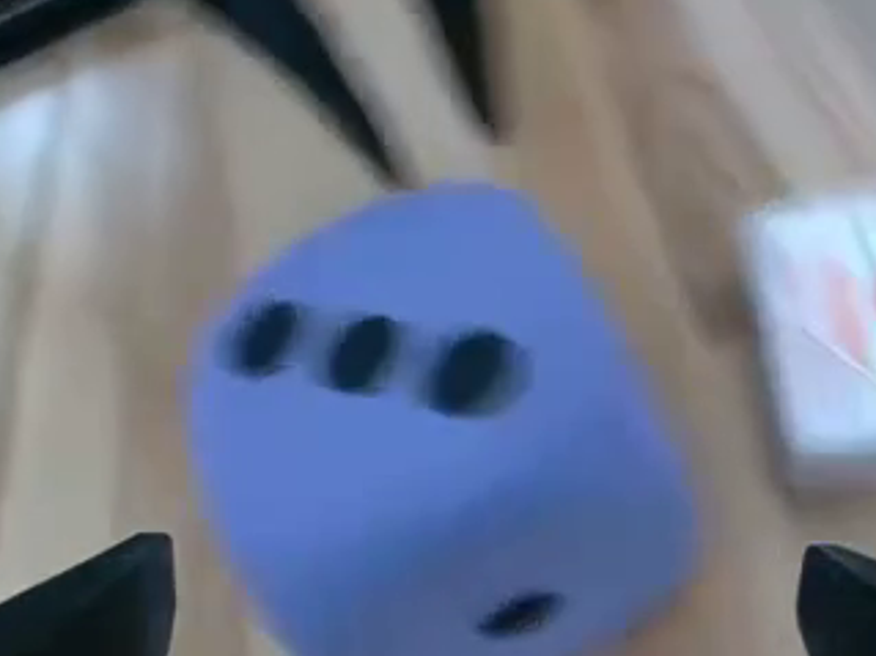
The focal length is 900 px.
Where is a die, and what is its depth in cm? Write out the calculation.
Location: (435, 462)
Opposite edges: (231, 561), (628, 349)
Apparent size = sqrt((628 - 231)^2 + (561 - 349)^2) = 450 px
Physical size ≈ 7.5 cm
Distance = focal length * physical size / apparent size = 900 * 7.5 / 450 = 15.0 cm
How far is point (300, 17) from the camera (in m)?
0.181
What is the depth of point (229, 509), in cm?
15.6
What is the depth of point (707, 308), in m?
0.230
